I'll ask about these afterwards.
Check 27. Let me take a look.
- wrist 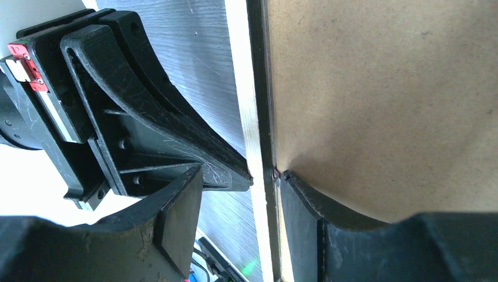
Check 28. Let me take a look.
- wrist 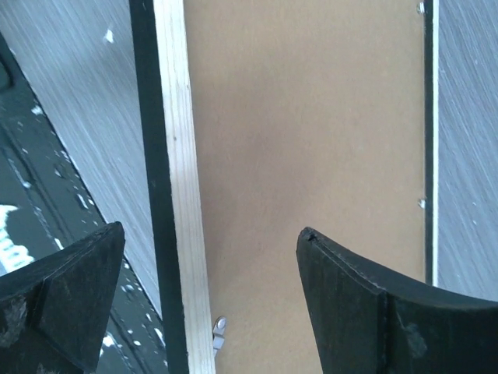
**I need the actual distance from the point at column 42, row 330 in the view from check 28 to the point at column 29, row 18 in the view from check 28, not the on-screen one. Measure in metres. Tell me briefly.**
~0.378 metres

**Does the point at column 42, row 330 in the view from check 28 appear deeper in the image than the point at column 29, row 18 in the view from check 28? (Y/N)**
N

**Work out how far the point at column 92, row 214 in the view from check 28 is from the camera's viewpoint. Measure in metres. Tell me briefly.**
About 0.361 metres.

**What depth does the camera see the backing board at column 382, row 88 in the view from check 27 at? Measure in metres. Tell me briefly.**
Depth: 0.086 metres.

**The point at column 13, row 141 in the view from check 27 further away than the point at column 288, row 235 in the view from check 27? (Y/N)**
Y

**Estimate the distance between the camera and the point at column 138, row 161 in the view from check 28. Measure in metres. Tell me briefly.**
Somewhere near 0.360 metres.

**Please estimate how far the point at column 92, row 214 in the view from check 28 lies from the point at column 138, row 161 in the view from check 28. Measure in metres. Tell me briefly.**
approx 0.079 metres

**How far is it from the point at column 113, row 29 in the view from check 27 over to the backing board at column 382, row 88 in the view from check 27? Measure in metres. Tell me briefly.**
Straight line: 0.122 metres.

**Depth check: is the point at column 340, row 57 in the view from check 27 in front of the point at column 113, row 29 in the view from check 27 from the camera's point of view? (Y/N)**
Y

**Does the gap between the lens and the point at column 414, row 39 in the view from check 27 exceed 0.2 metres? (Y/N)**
N

